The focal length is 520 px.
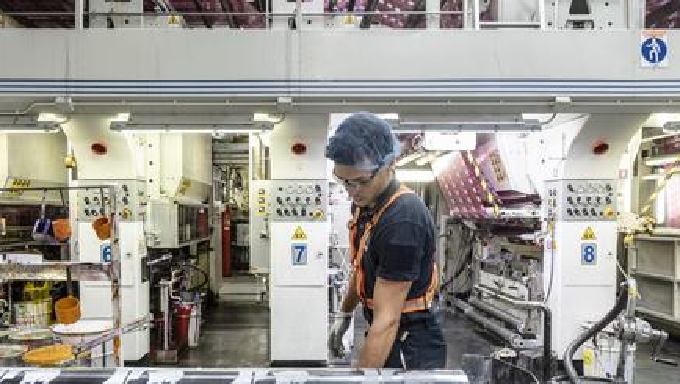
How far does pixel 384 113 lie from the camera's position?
4.21 metres

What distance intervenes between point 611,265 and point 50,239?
4802mm

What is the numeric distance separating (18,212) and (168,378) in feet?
21.2

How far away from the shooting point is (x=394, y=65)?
3.82 m

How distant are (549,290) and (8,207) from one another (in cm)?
640

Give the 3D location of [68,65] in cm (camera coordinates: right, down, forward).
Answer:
(-200, -93, 366)

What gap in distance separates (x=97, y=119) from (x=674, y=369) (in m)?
6.43

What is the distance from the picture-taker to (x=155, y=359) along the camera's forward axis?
563cm

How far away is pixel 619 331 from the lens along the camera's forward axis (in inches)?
128

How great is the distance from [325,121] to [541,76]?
1.84 m

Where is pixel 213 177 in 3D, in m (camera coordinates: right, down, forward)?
(-2.52, -0.28, 10.14)

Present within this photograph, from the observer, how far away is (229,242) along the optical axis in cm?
1009

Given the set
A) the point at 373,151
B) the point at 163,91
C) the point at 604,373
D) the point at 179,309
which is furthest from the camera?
the point at 179,309

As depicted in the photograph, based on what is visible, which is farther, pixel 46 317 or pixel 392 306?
pixel 46 317

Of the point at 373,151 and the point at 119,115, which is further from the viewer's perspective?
the point at 119,115

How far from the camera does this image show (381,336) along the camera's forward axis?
1778 mm

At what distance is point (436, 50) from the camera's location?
151 inches

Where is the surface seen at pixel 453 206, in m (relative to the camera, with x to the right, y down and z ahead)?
(1.71, 0.21, 7.97)

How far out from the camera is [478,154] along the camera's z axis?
6736 mm

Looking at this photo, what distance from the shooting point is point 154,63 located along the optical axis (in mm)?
3723

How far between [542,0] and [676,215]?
445 cm

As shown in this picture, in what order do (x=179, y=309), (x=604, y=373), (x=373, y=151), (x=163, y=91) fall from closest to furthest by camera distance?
(x=373, y=151), (x=163, y=91), (x=604, y=373), (x=179, y=309)
